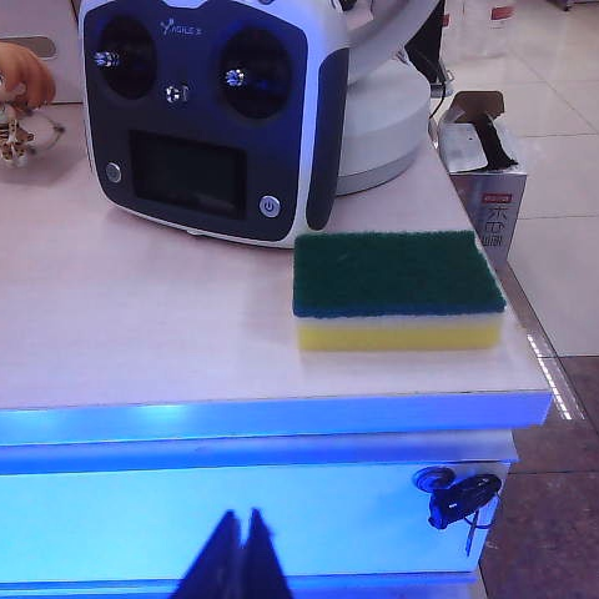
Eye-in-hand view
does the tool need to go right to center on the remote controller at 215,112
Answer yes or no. no
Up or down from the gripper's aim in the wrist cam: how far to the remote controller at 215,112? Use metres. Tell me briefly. Roughly 0.001 metres up.
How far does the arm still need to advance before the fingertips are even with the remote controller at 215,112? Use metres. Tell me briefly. Approximately 0.272 metres.
